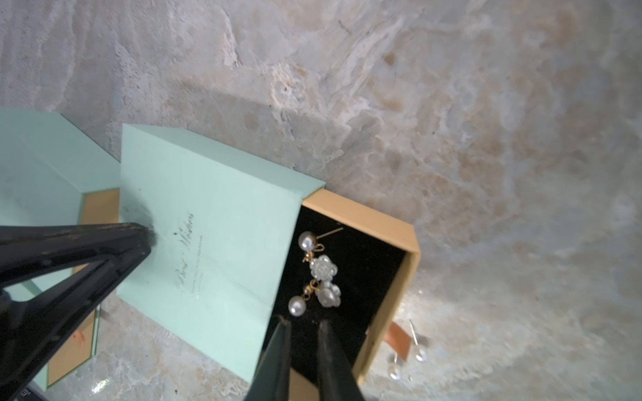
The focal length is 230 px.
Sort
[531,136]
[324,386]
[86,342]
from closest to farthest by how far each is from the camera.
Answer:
[324,386], [531,136], [86,342]

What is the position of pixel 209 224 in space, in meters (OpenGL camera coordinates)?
(-0.049, -0.010, -0.100)

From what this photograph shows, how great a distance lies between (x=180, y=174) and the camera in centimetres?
9.9

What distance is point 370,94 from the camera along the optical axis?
0.107 m

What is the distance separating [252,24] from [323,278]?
0.119 meters

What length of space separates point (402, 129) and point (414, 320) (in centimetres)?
8.8

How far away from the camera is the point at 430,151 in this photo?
10.5 centimetres

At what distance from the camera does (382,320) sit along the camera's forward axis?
9.0cm

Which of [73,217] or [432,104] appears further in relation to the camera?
[73,217]

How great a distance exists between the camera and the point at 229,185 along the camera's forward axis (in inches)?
3.65

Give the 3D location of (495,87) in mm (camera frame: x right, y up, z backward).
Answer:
(67, 41, -95)

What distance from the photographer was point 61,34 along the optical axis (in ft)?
0.485

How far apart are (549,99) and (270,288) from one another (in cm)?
12.7

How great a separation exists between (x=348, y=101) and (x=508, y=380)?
0.467 feet

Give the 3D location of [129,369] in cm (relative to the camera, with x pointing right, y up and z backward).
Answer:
(-17.2, -14.2, -19.7)

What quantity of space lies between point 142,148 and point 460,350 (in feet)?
0.573

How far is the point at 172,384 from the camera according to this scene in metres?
0.184

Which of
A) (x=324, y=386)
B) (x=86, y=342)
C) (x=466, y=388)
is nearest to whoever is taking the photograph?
(x=324, y=386)

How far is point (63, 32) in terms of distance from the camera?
0.483 feet

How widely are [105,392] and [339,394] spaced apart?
0.297 metres

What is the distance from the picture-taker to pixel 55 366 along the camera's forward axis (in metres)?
0.174

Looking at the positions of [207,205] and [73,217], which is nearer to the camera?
[207,205]

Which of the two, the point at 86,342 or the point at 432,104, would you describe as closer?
the point at 432,104
